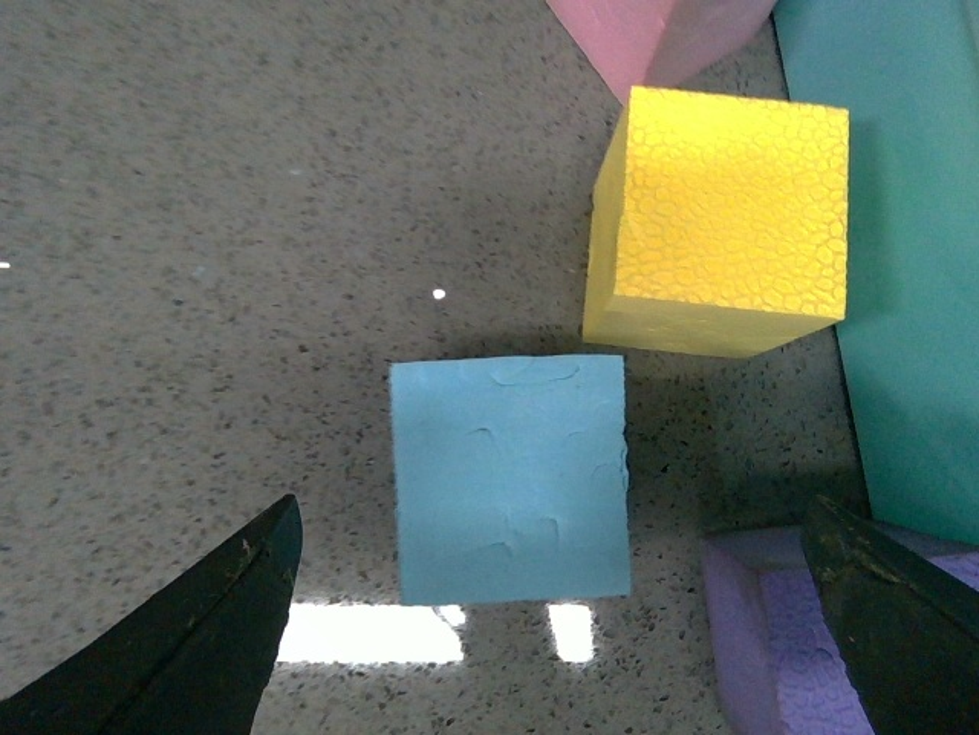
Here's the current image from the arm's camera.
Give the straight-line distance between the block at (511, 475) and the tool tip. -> 5.1 centimeters
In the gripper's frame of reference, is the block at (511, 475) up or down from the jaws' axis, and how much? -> down by 2.8 centimeters
